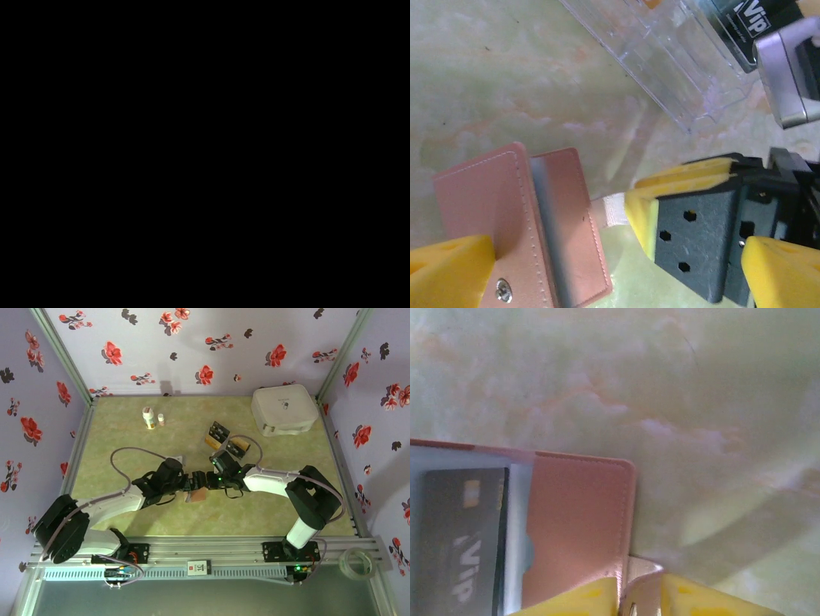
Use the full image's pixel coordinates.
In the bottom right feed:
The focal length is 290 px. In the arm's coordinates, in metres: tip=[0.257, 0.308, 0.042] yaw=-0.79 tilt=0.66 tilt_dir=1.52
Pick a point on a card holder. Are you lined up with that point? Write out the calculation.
Card holder: at (579, 519)
Where the gripper would land if lowered straight down: (672, 565)
Offset right in the image ≈ -0.041 m
Offset up in the image ≈ 0.018 m
Image right, in the arm's axes = (cos(yaw), sin(yaw)) = (cos(-0.79), sin(-0.79)) = (0.704, -0.710)
Image up, in the arm's axes = (-sin(yaw), cos(yaw)) = (0.710, 0.704)
Move = offset right × image right + offset up × image up = -0.041 × (0.704, -0.710) + 0.018 × (0.710, 0.704) = (-0.016, 0.042) m
New position = tip + move = (0.257, 0.308) + (-0.016, 0.042) = (0.241, 0.350) m
Distance to move = √((-0.016)² + 0.042²) = 0.045 m
Lined up (within 0.02 m)? 0.045 ≥ 0.02, so no
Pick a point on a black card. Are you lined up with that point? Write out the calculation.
Black card: at (462, 542)
Where the gripper would land if lowered straight down: (672, 565)
Offset right in the image ≈ -0.077 m
Offset up in the image ≈ 0.012 m
Image right, in the arm's axes = (cos(yaw), sin(yaw)) = (cos(-0.79), sin(-0.79)) = (0.704, -0.710)
Image up, in the arm's axes = (-sin(yaw), cos(yaw)) = (0.710, 0.704)
Move = offset right × image right + offset up × image up = -0.077 × (0.704, -0.710) + 0.012 × (0.710, 0.704) = (-0.046, 0.063) m
New position = tip + move = (0.257, 0.308) + (-0.046, 0.063) = (0.211, 0.371) m
Distance to move = √((-0.046)² + 0.063²) = 0.078 m
Lined up (within 0.02 m)? 0.078 ≥ 0.02, so no
